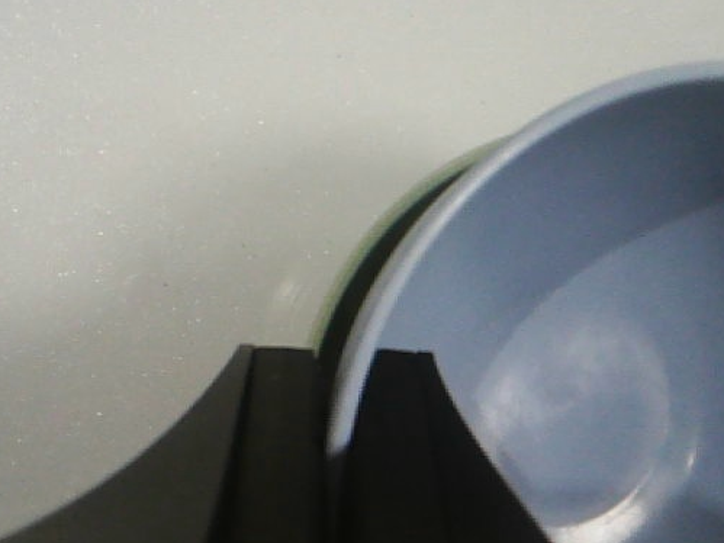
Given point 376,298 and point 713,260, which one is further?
point 713,260

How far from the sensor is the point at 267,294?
0.193 m

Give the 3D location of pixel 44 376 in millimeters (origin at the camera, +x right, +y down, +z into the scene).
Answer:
(-81, 27, 180)

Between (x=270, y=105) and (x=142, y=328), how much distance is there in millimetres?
70

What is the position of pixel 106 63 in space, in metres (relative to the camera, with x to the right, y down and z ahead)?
(-0.069, -0.056, 0.187)

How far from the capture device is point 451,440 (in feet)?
0.307

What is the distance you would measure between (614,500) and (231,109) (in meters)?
0.137

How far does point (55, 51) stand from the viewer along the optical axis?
0.185 meters

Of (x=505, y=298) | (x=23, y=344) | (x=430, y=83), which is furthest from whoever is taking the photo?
(x=430, y=83)

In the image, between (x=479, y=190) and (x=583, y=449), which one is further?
(x=583, y=449)

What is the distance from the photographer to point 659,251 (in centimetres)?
16.1

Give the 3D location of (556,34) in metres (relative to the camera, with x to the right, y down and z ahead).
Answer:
(0.058, -0.071, 0.214)

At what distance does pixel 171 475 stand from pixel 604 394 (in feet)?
0.386

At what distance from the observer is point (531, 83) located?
21.2cm

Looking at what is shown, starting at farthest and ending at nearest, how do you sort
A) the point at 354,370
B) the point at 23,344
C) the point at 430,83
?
the point at 430,83, the point at 23,344, the point at 354,370

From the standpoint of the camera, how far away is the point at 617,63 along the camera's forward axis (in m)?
0.217

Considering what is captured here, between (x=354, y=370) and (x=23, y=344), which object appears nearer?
(x=354, y=370)

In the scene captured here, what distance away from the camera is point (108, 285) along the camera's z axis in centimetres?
18.5

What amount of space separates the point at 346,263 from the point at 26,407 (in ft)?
0.294

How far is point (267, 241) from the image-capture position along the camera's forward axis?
193mm

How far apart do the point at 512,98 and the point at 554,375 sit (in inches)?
3.42

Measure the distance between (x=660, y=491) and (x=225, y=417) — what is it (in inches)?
4.78

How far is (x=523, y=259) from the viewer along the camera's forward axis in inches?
5.93
